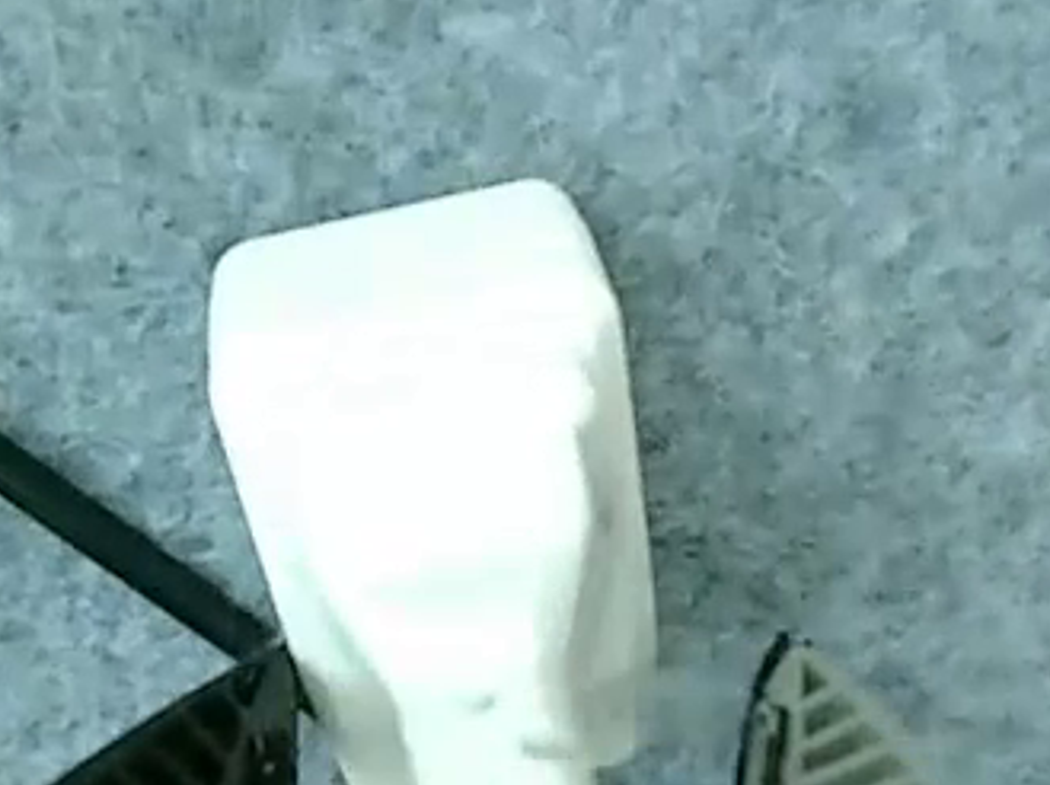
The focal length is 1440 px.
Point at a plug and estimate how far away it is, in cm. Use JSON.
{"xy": [419, 365], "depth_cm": 10.8}
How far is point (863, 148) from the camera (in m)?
0.117
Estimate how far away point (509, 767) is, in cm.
10.5
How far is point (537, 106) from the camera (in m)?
0.114
